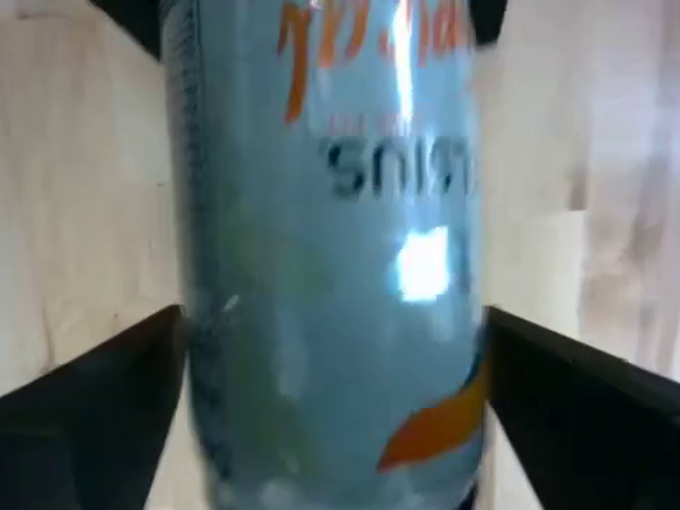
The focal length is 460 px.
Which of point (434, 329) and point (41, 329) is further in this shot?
point (41, 329)

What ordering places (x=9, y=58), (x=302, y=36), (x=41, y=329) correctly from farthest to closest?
(x=41, y=329) > (x=9, y=58) > (x=302, y=36)

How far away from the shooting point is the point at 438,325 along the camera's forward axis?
0.239 feet

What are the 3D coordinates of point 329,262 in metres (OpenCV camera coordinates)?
(-0.002, 0.001, 0.068)

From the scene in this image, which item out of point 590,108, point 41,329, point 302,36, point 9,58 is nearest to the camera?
point 302,36

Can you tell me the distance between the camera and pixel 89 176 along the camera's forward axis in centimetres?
19.0

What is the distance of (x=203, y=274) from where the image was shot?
0.073 metres

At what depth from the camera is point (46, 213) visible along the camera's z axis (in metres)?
0.189

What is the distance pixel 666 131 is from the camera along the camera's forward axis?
236 mm

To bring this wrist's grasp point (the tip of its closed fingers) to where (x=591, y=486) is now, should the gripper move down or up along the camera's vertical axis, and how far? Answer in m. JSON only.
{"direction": "down", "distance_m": 0.019}

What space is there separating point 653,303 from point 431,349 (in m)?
0.237

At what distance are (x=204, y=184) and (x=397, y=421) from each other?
0.154ft

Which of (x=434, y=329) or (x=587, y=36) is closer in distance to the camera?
(x=434, y=329)

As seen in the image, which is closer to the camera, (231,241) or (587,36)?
(231,241)

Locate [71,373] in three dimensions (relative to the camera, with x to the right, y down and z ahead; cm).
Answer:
(-4.2, 1.9, 6.8)

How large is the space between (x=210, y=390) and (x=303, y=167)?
0.039 m

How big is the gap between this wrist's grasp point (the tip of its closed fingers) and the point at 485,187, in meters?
0.142

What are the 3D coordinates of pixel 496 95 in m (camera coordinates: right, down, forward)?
(0.071, -0.073, 0.217)

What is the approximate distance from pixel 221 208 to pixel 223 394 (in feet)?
0.098

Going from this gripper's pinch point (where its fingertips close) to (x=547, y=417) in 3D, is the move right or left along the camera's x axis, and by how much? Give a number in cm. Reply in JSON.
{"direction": "right", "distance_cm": 3.6}

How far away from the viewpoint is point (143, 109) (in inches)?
7.43

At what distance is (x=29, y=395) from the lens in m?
0.061

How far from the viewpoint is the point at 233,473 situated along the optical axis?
0.244ft

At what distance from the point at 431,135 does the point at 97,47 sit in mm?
172

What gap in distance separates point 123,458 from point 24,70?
0.583 ft

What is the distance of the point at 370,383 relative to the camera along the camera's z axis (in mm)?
71

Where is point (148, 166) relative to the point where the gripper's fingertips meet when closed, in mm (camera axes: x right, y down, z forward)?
(-84, -56, 84)
